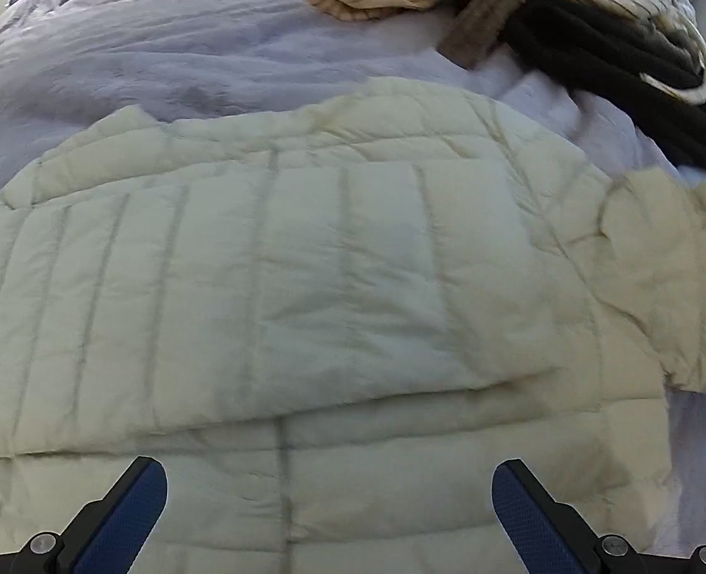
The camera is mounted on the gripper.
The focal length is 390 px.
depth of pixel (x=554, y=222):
20.1 cm.
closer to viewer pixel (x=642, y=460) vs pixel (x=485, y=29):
Pixel (x=642, y=460).
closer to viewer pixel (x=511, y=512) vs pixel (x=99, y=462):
Pixel (x=511, y=512).
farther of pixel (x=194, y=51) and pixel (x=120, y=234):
Pixel (x=194, y=51).
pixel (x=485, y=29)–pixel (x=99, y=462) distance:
44.7 cm.
